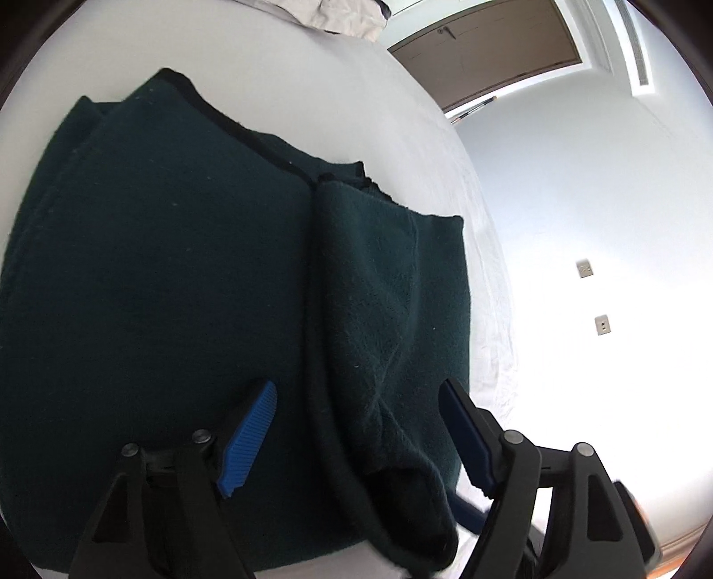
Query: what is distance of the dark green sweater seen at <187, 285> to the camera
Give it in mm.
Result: 102 mm from the camera.
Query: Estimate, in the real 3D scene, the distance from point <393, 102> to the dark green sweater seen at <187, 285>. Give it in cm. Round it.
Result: Close to 55 cm.
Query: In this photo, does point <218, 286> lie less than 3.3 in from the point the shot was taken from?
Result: no
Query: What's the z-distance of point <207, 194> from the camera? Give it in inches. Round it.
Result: Depth: 5 in.
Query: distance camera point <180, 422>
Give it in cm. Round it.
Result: About 9 cm from the camera.
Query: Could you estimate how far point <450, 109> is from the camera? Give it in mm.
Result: The camera is 2150 mm from point <450, 109>.
